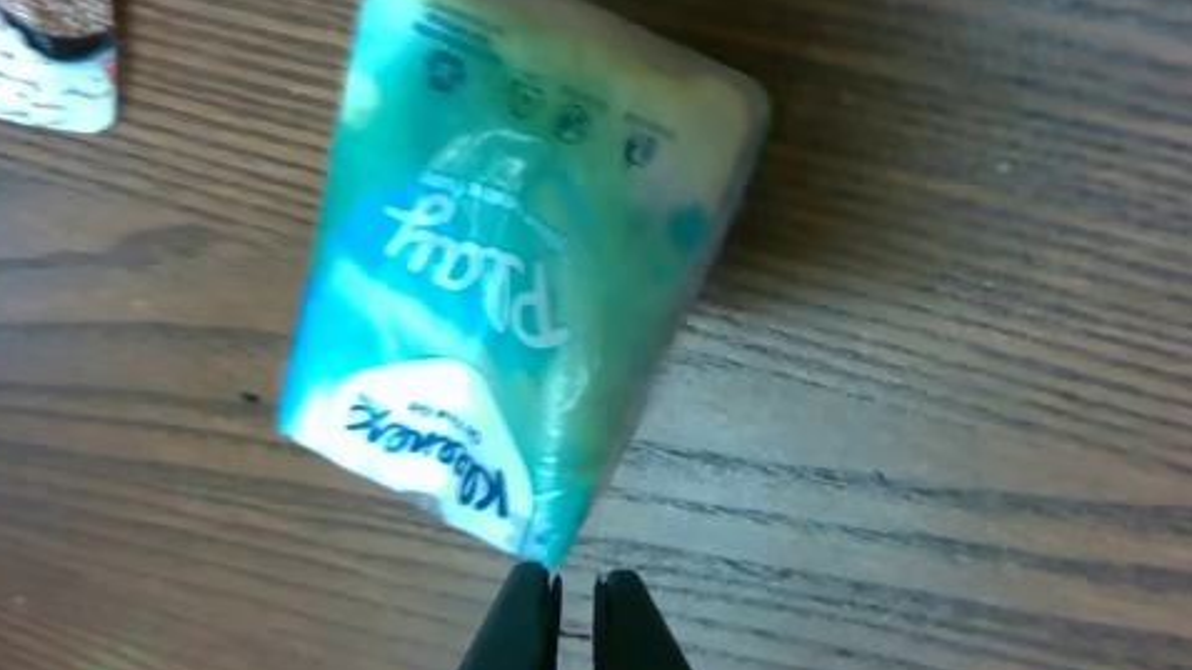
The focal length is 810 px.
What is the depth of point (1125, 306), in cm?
11.1
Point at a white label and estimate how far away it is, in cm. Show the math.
Position in the image: (403, 423)
Endpoints: (343, 383), (528, 482)
Apparent size = sqrt((528 - 343)^2 + (482 - 383)^2) = 210 px
Real size ≈ 3.0 cm
Depth = focal length * real size / apparent size = 810 * 3.0 / 210 = 11.6 cm
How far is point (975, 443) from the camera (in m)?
0.123
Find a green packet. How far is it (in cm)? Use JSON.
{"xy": [548, 141], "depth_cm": 9.2}
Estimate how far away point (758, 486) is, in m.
0.136
